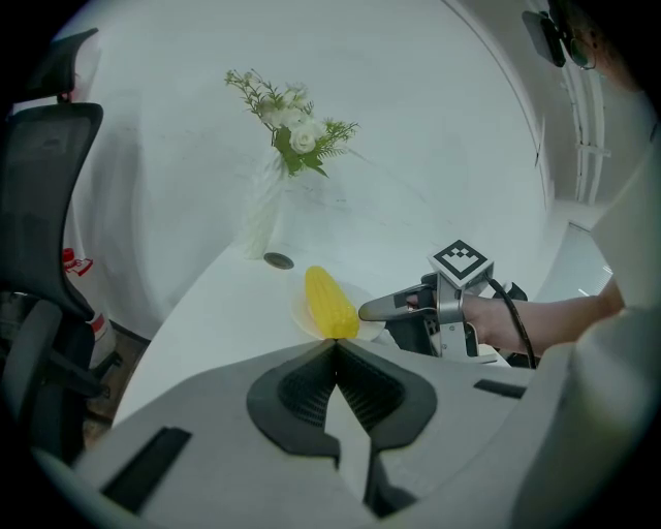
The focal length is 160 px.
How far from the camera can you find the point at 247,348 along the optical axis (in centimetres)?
14.7

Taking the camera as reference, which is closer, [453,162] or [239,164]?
[239,164]

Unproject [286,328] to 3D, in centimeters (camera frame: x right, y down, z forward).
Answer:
(-6.2, 8.7, 19.9)

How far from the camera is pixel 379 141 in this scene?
37.5cm

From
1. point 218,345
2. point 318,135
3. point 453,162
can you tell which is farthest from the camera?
point 453,162

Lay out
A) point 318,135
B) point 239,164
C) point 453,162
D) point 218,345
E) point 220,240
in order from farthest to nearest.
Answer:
point 453,162, point 220,240, point 239,164, point 318,135, point 218,345

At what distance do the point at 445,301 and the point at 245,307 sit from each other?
25.6 cm

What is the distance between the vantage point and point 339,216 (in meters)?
0.445

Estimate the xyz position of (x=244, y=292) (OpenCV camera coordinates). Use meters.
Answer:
(-0.136, 0.045, 0.220)

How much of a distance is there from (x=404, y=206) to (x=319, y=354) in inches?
20.84

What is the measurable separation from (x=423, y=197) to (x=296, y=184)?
1.414 ft

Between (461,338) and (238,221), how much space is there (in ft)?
1.653

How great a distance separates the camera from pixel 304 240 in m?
0.449

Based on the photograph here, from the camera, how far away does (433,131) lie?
385 mm

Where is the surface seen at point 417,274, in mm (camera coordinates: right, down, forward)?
(368, 44, 624)

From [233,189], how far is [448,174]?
722 millimetres

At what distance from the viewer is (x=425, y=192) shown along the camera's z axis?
47.6cm

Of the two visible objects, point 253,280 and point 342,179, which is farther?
point 342,179

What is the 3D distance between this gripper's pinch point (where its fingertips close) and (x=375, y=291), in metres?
0.338

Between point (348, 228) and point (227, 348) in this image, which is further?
point (348, 228)

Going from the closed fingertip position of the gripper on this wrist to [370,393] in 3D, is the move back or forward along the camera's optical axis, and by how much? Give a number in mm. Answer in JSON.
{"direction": "back", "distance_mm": 41}

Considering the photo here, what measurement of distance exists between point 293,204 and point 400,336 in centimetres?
38.9

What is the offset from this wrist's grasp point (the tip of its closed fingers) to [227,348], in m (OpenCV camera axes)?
(-0.118, 0.036, 0.025)

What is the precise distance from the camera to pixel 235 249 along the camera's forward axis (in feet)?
1.026

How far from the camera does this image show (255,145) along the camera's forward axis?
30.7 cm

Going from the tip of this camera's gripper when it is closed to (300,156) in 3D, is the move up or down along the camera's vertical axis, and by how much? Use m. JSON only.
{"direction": "up", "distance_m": 0.232}

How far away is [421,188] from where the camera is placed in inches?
18.39
